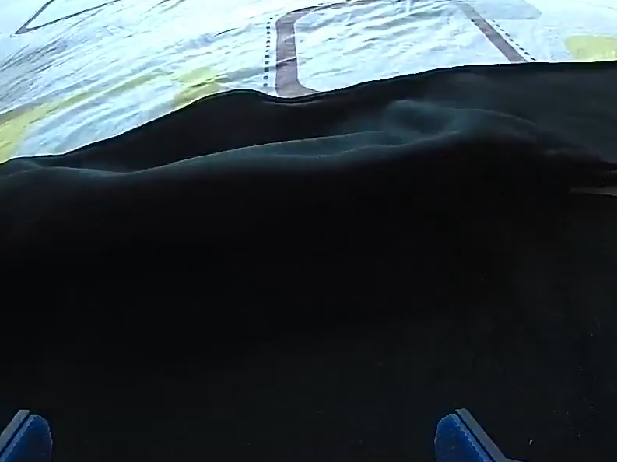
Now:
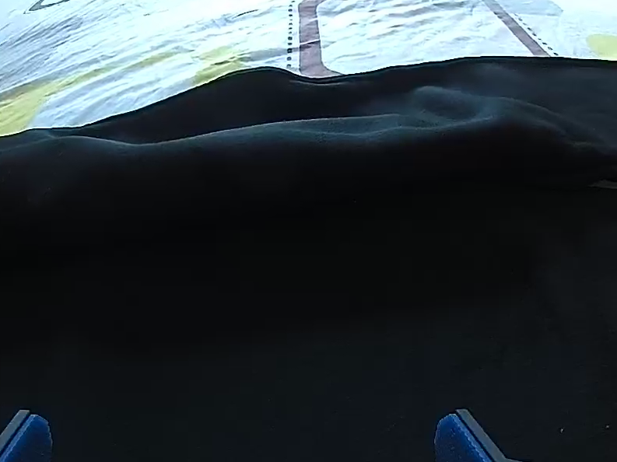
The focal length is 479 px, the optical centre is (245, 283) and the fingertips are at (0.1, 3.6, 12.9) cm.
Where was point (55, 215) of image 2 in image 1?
[37, 242]
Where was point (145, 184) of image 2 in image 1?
[121, 210]
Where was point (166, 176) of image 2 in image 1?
[140, 200]
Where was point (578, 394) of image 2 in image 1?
[555, 399]
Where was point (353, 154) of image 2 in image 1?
[325, 174]
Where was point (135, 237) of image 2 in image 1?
[115, 263]
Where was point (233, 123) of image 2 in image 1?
[208, 148]
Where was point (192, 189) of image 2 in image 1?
[166, 213]
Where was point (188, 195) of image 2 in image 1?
[163, 219]
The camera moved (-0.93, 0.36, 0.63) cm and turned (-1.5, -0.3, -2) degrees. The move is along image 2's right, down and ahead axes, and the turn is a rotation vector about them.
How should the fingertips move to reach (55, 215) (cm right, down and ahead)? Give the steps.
Same point in image 1: (37, 242)
Lens distortion: too large to triangulate
Estimated depth: about 21.0 cm
Right of the camera: about -8.9 cm
Down from the camera: about -3.2 cm
Offset = (right, down, depth) - fingertips = (-8.9, -3.2, 21.0) - (0.1, 3.6, 12.9) = (-9.0, -6.8, 8.1) cm
Between the fingers? no
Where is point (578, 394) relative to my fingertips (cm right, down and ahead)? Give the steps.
Same point in image 1: (555, 399)
Lens distortion: too large to triangulate
Estimated depth: about 14.1 cm
Right of the camera: about 12.2 cm
Down from the camera: about 4.1 cm
Offset = (right, down, depth) - fingertips = (12.2, 4.1, 14.1) - (0.1, 3.6, 12.9) = (12.1, 0.5, 1.2) cm
Between the fingers? no
